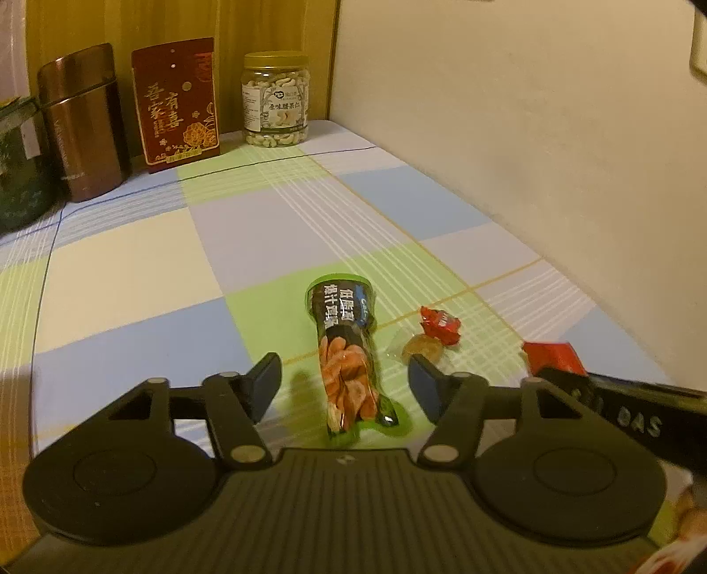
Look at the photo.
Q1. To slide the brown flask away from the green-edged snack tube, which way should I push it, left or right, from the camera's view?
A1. left

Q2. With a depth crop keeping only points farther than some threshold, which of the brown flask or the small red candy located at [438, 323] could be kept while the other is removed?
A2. the brown flask

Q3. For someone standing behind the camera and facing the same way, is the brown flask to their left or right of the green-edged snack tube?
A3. left

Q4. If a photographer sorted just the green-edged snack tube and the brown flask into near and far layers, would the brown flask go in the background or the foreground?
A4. the background

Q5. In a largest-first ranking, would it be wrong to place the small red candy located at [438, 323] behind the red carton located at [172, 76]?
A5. no

